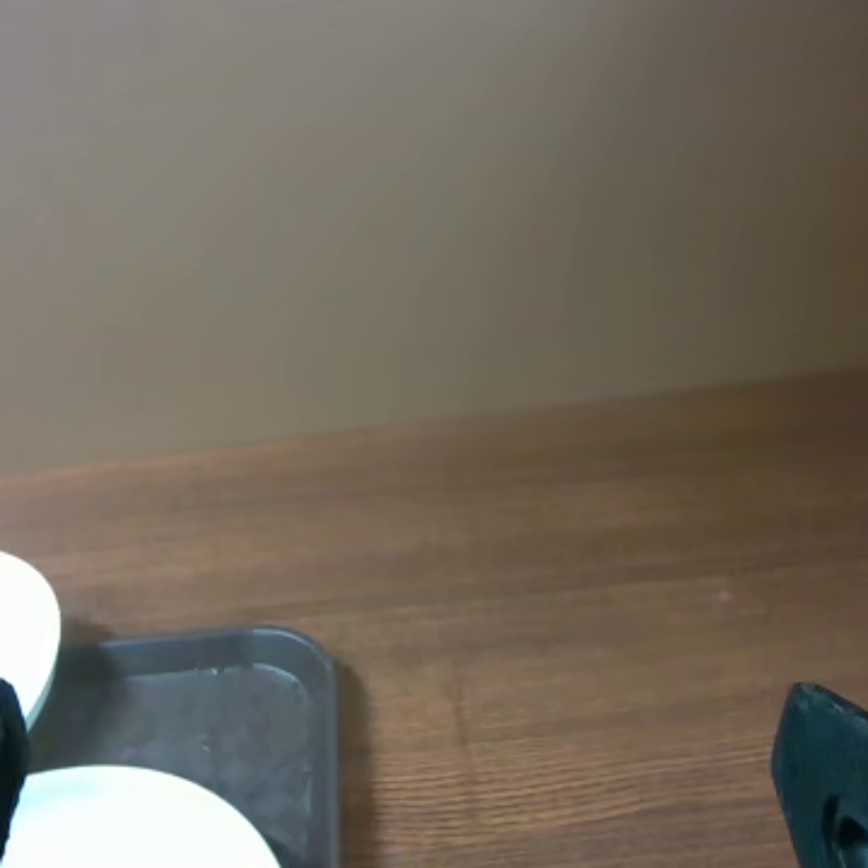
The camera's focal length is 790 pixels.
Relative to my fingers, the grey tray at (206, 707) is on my left.
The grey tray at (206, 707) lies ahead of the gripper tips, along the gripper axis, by 20.2 centimeters.
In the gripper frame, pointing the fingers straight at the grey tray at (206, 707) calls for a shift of 9.1 centimeters left and 19.5 centimeters down.
